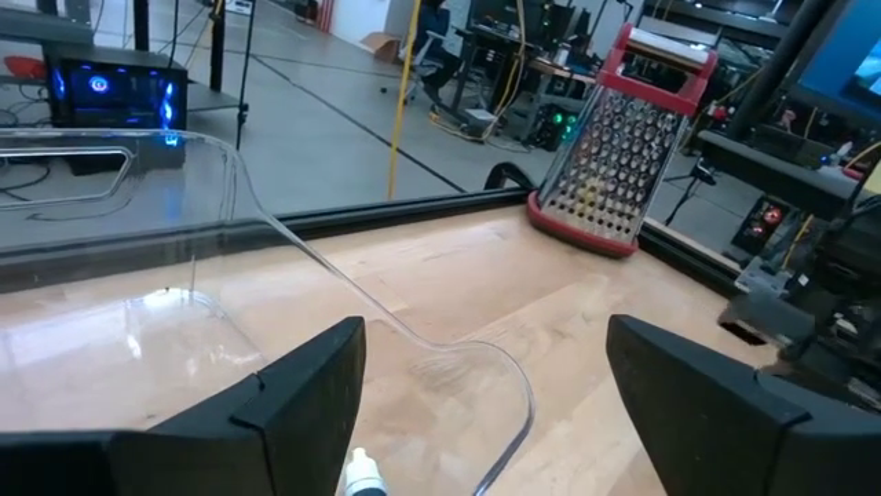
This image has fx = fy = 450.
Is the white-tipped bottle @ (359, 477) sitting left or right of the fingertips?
Left
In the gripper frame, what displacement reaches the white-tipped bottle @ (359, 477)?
5.2 centimeters left, then 12.2 centimeters down, then 7.0 centimeters forward
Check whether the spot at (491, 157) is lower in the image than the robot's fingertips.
No
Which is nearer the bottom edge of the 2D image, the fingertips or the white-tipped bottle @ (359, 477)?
The white-tipped bottle @ (359, 477)
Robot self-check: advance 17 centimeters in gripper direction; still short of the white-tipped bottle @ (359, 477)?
No
